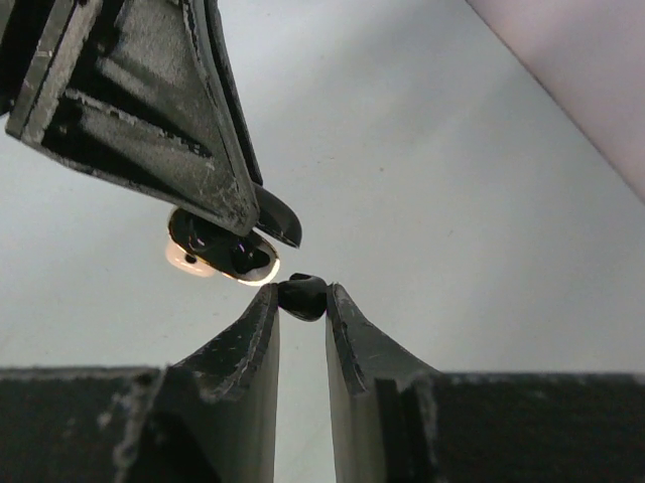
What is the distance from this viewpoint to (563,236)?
52.9cm

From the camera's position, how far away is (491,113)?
0.535 meters

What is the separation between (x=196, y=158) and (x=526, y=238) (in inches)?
18.13

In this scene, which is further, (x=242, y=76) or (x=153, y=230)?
(x=242, y=76)

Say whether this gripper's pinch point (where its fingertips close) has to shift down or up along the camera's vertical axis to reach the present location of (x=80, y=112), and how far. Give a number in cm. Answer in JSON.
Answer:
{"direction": "up", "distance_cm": 6.0}

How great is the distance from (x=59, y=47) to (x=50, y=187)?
1.107 feet

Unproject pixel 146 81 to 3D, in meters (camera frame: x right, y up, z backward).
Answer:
(-0.057, 0.052, -0.137)

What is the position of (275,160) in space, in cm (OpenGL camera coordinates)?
(-5.0, 8.6, -45.8)

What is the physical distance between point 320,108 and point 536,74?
0.288 meters

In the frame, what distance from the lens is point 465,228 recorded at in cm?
49.8

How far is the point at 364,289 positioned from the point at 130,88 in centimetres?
35.0

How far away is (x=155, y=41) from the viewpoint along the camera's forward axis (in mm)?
131

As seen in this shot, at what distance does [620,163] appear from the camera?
553 millimetres

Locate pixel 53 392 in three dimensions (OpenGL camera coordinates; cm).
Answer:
(-2.1, -1.2, -3.3)

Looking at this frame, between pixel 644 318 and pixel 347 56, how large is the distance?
18.75 inches

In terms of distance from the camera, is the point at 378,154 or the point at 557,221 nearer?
the point at 378,154

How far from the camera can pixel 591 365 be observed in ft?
1.663

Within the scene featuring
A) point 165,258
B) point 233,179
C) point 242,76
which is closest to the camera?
point 233,179

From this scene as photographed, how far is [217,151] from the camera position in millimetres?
153

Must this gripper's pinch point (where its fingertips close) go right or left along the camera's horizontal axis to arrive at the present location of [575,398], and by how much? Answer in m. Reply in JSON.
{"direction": "right", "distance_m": 0.026}

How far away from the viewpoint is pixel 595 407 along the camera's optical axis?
1.34 inches

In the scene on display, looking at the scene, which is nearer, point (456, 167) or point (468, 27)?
point (456, 167)

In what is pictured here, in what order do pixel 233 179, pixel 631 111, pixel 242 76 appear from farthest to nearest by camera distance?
pixel 631 111 → pixel 242 76 → pixel 233 179

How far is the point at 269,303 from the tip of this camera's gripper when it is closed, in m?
0.032

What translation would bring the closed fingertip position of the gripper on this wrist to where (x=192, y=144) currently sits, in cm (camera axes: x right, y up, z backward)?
(-3.9, 5.2, -0.1)

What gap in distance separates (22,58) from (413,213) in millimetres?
412

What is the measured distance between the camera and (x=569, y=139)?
1.824ft
